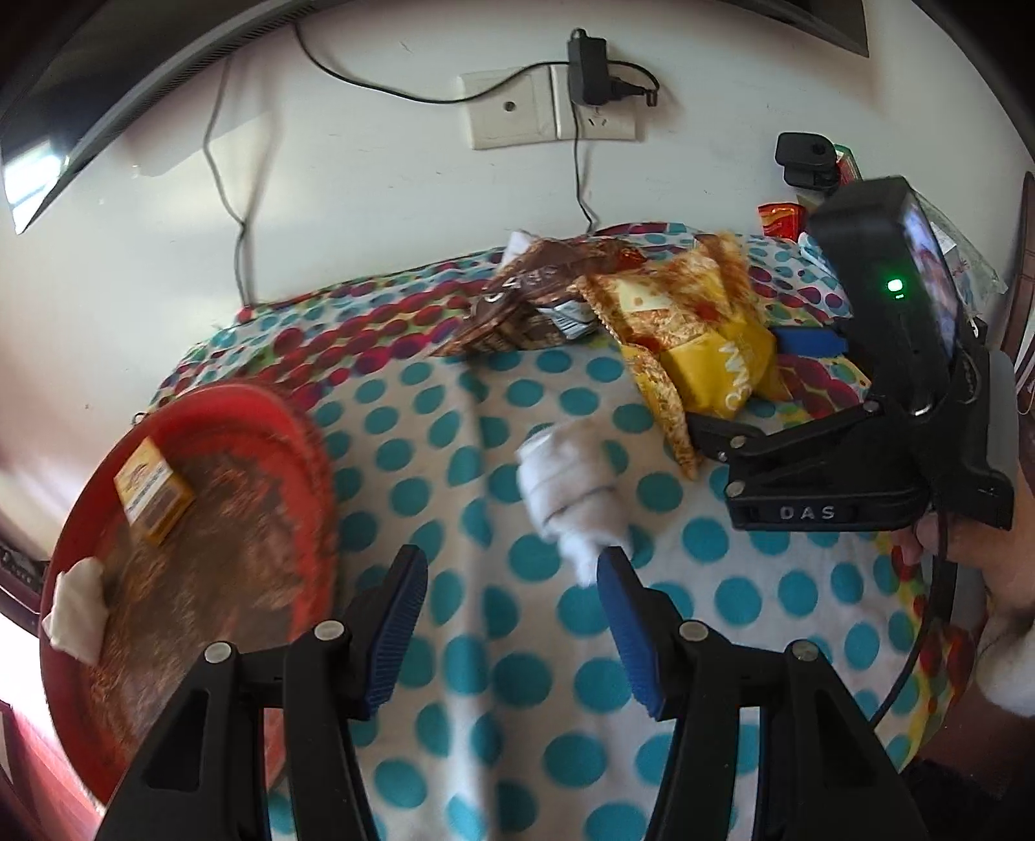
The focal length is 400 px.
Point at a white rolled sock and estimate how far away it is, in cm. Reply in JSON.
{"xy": [576, 486], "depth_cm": 15.1}
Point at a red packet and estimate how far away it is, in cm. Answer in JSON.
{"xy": [780, 220], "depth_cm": 37.0}
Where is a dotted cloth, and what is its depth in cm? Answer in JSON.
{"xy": [453, 647], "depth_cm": 13.8}
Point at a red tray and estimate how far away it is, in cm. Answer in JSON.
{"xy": [259, 415], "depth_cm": 23.9}
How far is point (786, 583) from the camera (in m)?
0.15
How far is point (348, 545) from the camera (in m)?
0.19
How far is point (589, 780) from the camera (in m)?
0.11
